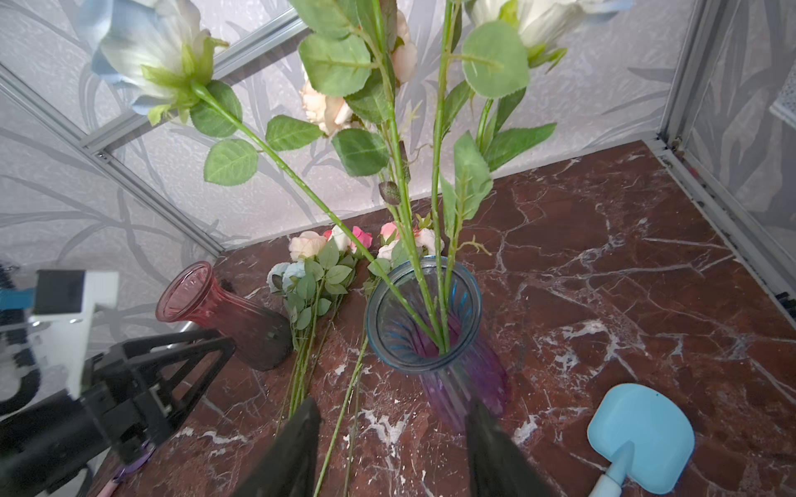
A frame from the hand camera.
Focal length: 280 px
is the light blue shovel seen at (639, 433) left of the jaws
no
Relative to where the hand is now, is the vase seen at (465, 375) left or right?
From what I can see, right.
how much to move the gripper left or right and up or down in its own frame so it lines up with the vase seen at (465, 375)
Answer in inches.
Go 3.0 in right and 5.2 in down.
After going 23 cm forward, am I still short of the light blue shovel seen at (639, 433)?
no
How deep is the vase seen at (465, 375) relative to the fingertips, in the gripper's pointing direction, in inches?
Something like 5.0 in.
